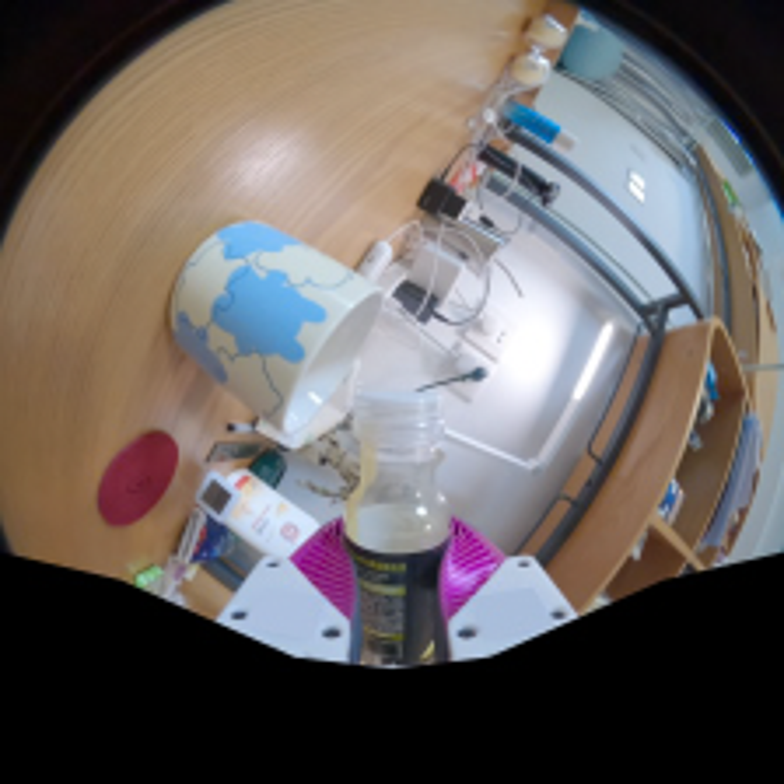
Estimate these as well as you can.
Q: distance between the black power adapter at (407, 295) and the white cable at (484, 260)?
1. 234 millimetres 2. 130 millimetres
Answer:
2. 130 millimetres
